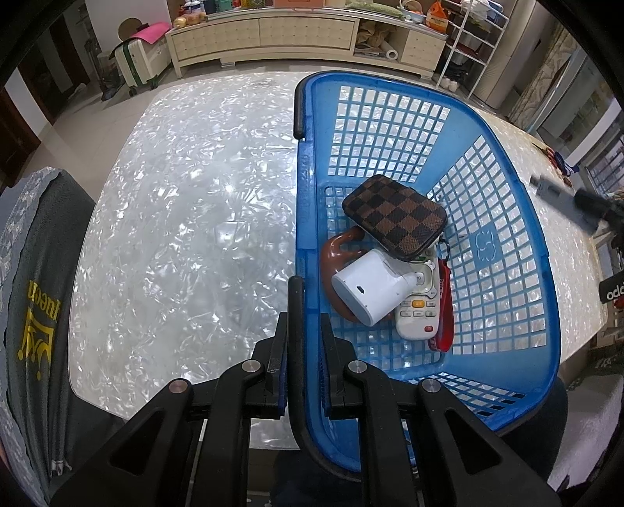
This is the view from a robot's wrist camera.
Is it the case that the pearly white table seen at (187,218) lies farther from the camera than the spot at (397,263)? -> Yep.
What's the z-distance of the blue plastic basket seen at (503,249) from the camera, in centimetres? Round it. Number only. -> 16
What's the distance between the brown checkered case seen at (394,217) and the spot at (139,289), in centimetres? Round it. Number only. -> 28
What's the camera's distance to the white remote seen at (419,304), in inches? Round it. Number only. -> 8
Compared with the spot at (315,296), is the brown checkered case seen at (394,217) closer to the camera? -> Nope.
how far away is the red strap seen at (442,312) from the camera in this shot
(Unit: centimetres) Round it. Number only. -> 21
